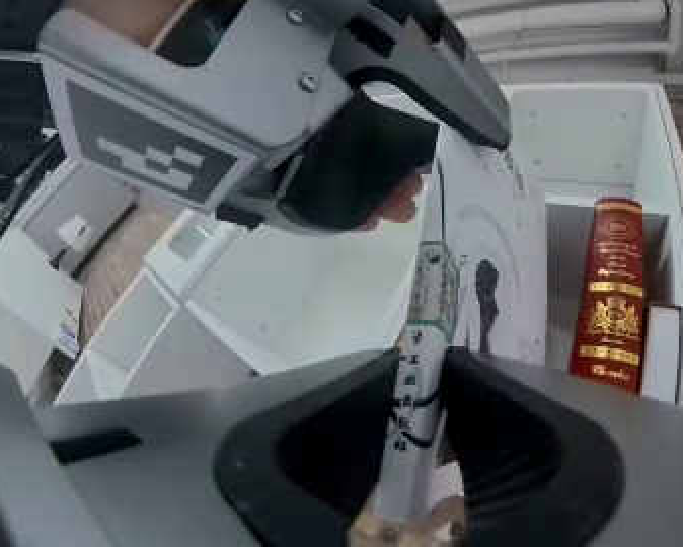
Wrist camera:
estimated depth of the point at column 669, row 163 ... 219mm
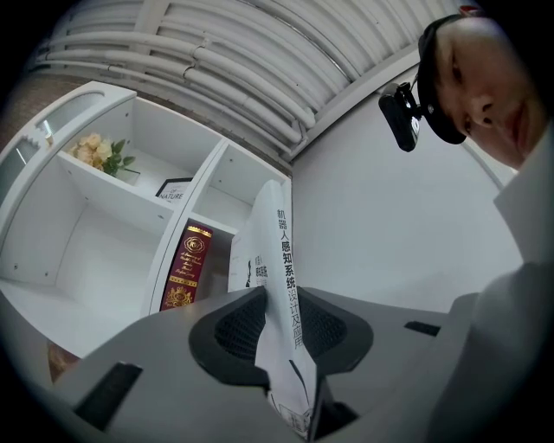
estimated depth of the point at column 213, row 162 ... 328mm
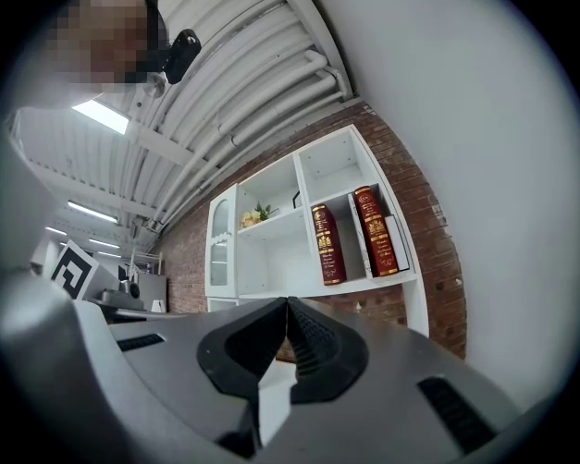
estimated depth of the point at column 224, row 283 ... 670mm
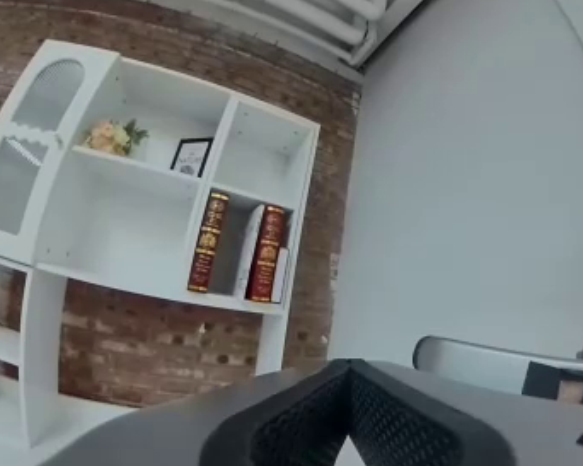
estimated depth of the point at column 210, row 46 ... 1124mm
